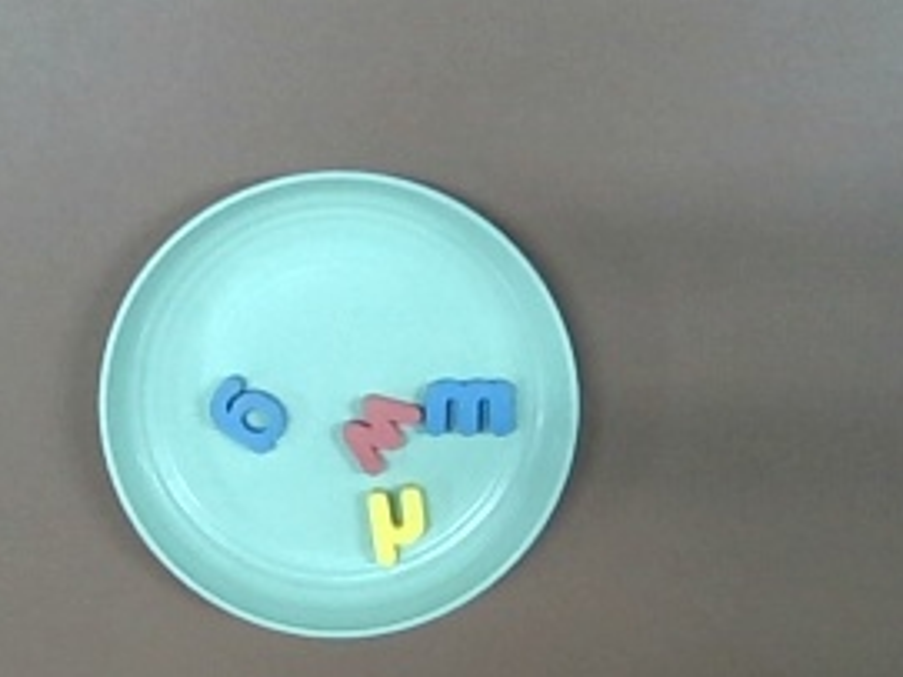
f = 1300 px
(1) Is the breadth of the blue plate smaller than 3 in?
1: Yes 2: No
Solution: 2
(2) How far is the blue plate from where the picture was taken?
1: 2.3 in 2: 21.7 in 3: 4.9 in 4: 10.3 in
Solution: 2
